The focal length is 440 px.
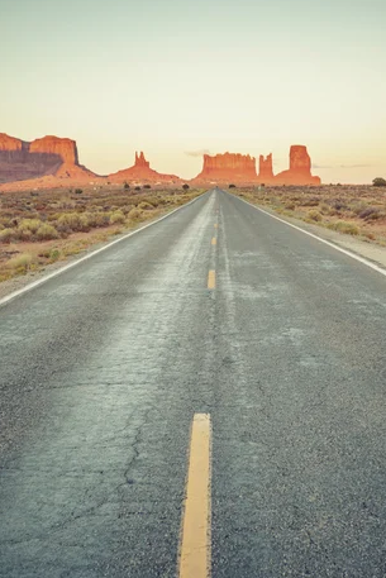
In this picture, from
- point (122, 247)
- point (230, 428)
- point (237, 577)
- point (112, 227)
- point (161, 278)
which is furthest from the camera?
point (112, 227)

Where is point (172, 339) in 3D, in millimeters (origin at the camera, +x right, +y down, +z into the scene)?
(-257, 641, 5538)

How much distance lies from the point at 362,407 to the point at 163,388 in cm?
178

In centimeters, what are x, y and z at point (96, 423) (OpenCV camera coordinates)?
(-79, 111, 358)

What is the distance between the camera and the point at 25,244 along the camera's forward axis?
17.7m

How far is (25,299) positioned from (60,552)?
6.30 m

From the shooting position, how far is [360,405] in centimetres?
377

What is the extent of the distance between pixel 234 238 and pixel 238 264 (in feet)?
17.9

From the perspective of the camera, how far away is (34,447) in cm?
325

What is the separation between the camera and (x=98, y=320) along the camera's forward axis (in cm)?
643

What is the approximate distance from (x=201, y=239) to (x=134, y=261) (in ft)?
15.5

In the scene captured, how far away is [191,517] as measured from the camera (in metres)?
2.42

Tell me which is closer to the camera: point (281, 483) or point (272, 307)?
point (281, 483)

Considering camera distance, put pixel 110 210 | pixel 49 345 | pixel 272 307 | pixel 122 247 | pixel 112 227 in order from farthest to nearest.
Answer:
1. pixel 110 210
2. pixel 112 227
3. pixel 122 247
4. pixel 272 307
5. pixel 49 345

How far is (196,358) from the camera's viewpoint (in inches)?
192

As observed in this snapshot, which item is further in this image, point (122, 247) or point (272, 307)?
point (122, 247)

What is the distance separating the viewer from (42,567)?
85.3 inches

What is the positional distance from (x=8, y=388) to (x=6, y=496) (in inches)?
67.2

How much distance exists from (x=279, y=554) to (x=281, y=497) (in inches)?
17.4

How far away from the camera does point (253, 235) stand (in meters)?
16.7

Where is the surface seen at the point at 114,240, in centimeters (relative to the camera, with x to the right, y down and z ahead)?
(-290, -178, 1624)

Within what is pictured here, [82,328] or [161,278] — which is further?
[161,278]

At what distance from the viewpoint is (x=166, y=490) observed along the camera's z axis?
2.70 metres
